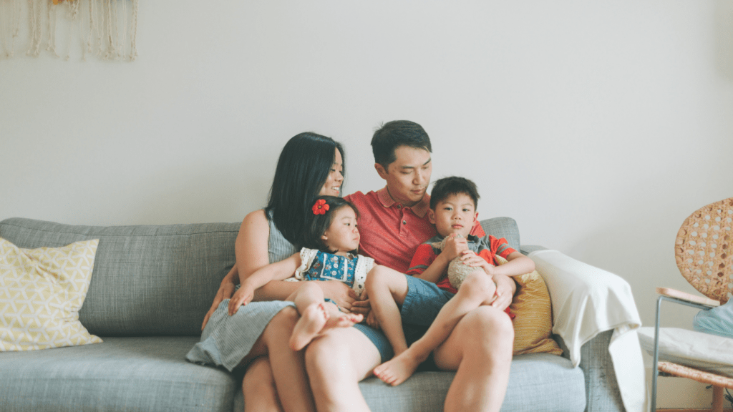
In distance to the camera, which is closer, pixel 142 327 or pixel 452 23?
pixel 142 327

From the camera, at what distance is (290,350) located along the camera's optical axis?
42.4 inches

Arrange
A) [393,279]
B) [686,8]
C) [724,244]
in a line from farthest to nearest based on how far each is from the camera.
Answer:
[686,8], [724,244], [393,279]

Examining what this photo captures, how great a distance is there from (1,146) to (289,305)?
1.69m

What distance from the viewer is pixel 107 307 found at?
1.57 m

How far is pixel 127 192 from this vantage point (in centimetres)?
193

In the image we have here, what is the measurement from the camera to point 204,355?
119cm

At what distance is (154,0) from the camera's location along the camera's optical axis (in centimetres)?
191

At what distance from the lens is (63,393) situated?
113cm

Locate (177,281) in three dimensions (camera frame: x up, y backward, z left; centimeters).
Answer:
(-28, -160, 69)

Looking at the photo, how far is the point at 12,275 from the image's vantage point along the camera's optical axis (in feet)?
4.73

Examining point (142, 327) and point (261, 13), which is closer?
point (142, 327)

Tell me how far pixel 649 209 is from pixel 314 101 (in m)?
1.55

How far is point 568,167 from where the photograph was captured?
6.34 ft

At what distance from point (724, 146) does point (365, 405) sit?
196 centimetres

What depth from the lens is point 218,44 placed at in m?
1.91

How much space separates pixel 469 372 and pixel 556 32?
1576 millimetres

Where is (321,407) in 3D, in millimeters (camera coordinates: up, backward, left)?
(-449, -976, 100)

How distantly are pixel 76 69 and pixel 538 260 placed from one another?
6.75 ft

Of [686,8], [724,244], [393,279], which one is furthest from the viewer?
[686,8]

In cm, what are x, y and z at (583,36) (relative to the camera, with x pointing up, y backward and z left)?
(74, -192, -95)

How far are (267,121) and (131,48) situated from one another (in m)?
0.67

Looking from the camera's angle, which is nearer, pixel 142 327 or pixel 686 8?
pixel 142 327
